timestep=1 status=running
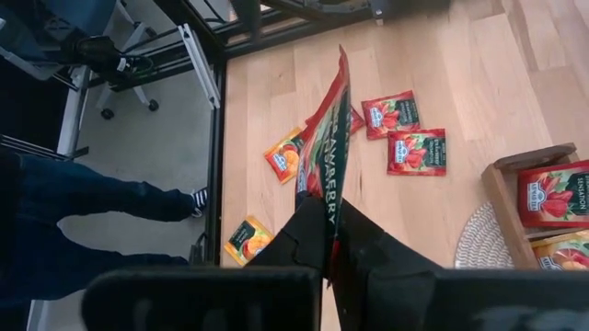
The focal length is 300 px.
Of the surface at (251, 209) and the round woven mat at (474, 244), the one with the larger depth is the surface at (251, 209).
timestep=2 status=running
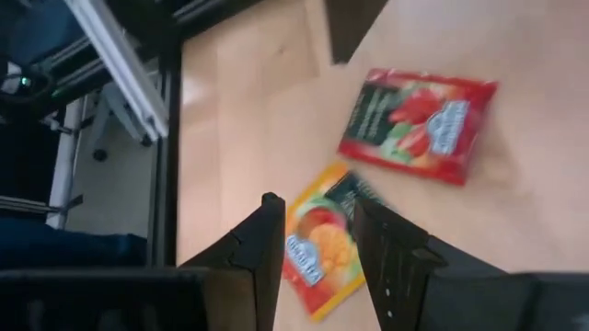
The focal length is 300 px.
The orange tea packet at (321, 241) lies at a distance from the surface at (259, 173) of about 2.8 in.
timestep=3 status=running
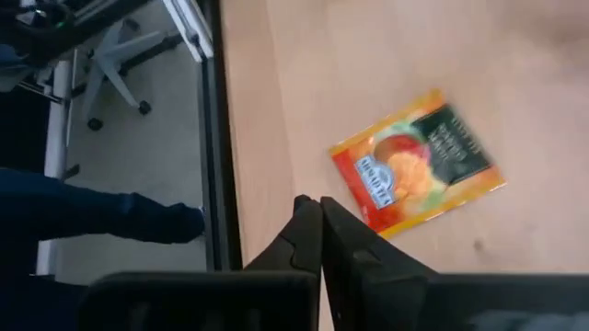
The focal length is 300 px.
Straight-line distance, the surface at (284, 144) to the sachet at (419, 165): 3.7 in.
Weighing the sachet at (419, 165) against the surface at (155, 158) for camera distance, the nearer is the sachet at (419, 165).
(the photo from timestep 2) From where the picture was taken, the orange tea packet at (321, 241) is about 7.2 in away.
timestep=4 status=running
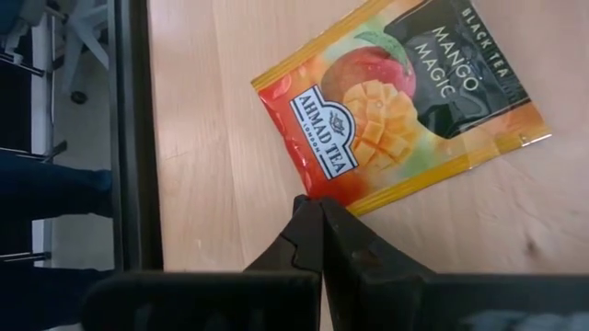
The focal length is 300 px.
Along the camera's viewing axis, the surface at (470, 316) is 1.4 in out.
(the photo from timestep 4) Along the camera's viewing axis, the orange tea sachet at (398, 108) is 3.8 in out.
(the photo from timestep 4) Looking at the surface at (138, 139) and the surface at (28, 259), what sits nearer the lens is the surface at (138, 139).
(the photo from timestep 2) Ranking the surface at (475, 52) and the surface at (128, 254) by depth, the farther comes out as the surface at (128, 254).
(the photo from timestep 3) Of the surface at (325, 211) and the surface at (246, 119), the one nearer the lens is the surface at (325, 211).
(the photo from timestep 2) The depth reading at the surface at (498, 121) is 6.5 in.
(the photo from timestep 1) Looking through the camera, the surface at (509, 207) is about 12.4 in away.
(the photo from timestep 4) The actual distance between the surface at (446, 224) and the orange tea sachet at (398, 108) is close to 1.5 in.
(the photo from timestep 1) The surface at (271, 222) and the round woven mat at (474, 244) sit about 10.8 in from each other.
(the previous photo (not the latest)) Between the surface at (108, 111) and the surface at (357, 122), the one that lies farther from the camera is the surface at (108, 111).
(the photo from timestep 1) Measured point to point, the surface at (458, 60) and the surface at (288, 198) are 12.9 in apart.
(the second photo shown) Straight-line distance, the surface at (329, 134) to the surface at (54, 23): 64.2 in.
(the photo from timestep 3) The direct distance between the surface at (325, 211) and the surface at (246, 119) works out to 6.5 in.
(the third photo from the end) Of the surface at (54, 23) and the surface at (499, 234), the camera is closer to the surface at (499, 234).
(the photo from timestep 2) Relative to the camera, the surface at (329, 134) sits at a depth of 8.2 in.
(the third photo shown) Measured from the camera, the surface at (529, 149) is 6.2 in away.
